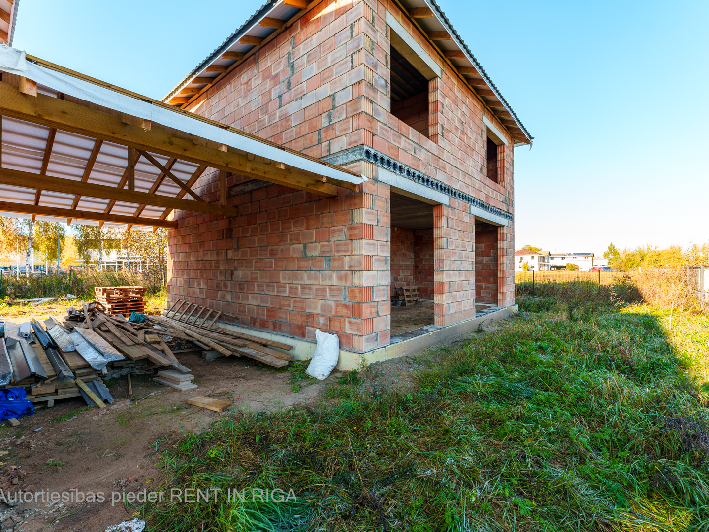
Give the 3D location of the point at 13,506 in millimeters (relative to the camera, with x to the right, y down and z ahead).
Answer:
(-2503, 1772, 2480)

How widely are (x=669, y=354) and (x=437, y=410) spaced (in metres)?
4.67

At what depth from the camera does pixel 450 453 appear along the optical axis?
280 centimetres

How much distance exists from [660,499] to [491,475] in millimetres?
1182

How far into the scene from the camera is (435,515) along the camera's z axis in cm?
216

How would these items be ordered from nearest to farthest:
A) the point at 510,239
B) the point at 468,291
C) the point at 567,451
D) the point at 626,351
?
the point at 567,451, the point at 626,351, the point at 468,291, the point at 510,239

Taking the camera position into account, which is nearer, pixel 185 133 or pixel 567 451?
pixel 567 451

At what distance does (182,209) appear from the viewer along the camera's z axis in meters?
6.85

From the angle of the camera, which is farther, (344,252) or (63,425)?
(344,252)

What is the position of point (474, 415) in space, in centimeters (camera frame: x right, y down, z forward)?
(138, 170, 355)

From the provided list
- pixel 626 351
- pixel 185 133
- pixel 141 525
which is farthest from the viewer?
pixel 626 351

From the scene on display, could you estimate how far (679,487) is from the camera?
2.30 meters

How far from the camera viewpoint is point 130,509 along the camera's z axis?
243 cm

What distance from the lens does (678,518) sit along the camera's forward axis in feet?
6.67

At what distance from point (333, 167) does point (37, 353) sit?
5.31 meters

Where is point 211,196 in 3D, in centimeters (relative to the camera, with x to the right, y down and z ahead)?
(-377, -186, 870)

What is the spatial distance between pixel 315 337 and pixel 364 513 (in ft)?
12.4

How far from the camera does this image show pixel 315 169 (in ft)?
14.8

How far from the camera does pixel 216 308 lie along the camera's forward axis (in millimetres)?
8354

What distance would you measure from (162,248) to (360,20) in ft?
60.5

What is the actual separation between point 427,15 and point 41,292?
19.8 metres

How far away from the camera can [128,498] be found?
2.54m

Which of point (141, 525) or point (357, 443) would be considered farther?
point (357, 443)
